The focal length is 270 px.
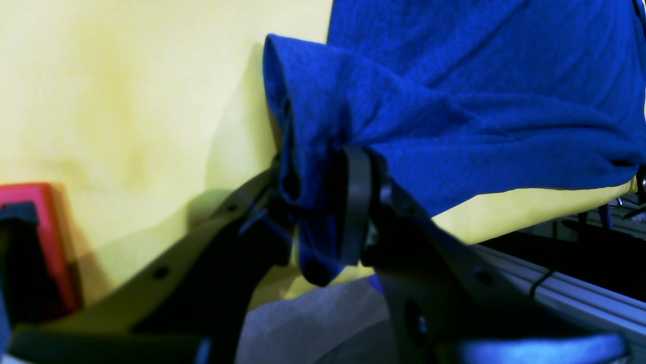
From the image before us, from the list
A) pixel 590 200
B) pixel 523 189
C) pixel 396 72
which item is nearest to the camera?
pixel 396 72

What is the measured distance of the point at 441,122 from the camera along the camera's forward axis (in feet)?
0.49

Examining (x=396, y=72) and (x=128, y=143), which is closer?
(x=128, y=143)

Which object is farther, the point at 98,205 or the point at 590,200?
the point at 590,200

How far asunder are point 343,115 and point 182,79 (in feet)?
0.20

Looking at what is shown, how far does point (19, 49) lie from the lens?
0.251 feet

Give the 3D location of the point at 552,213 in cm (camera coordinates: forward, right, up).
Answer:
(27.3, 22.6, -2.9)

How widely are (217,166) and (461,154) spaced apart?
13.1 centimetres

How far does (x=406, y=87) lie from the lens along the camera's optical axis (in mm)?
131

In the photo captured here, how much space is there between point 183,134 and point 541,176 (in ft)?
0.80

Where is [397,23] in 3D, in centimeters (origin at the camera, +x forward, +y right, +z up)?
(14.0, 3.5, 8.3)

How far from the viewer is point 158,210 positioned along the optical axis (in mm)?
102

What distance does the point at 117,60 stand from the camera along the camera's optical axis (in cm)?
8.8

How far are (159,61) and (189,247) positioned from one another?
2.66 inches

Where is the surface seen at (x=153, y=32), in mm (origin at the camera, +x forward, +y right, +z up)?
(91, -59, 51)

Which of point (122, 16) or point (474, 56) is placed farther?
point (474, 56)

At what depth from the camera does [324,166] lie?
101mm

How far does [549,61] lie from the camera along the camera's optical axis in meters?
0.22

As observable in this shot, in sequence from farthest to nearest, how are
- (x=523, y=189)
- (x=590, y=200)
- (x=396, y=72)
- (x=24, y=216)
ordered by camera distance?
(x=590, y=200) → (x=523, y=189) → (x=396, y=72) → (x=24, y=216)

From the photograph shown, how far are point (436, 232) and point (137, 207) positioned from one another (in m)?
0.10

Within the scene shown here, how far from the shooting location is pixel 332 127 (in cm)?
10.6

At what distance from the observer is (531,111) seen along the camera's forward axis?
0.19 m

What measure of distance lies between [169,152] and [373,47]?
105 mm
